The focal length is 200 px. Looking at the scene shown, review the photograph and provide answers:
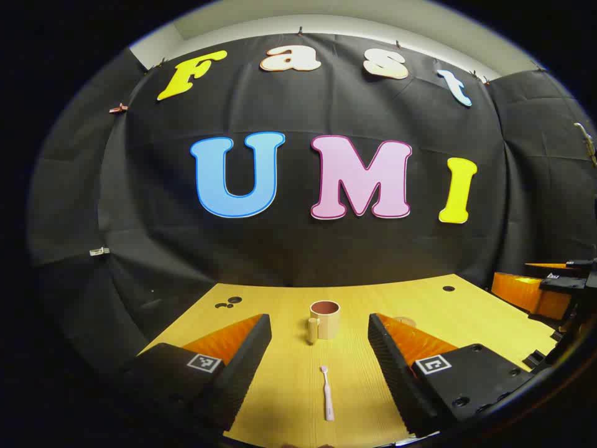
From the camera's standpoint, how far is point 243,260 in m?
0.70

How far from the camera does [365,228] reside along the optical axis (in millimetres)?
650

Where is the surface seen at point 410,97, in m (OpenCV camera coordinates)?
(0.400, -0.553, 0.516)

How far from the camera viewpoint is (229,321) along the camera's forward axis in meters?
0.49

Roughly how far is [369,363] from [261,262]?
51.5 cm

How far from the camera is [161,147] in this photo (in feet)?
1.95

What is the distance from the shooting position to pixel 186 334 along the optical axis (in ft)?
1.29

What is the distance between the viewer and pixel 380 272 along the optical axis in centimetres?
69.9

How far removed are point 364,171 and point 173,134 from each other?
0.73 meters

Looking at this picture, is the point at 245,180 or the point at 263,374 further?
the point at 245,180

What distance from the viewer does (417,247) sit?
2.161 ft

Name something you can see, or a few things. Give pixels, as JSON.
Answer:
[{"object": "toothbrush", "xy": [328, 394]}]

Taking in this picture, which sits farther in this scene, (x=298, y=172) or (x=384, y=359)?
(x=298, y=172)

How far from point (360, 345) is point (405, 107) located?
2.856ft

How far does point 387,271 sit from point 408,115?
68.6cm

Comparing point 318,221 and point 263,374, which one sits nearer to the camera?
point 263,374

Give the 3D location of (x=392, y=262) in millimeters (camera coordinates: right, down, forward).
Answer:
(357, 166, 685)

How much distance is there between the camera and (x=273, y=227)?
25.93 inches
